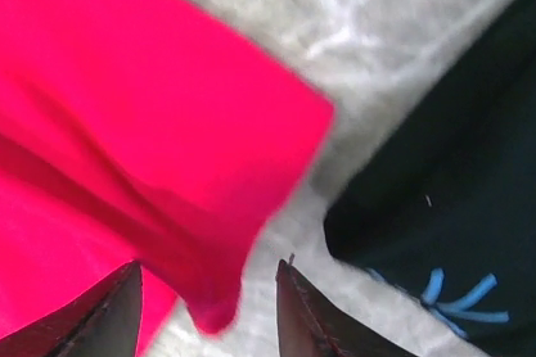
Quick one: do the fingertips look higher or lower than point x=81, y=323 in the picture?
higher
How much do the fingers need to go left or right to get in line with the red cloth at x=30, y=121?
left 2.2 in
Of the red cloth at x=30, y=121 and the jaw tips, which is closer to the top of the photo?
the red cloth at x=30, y=121
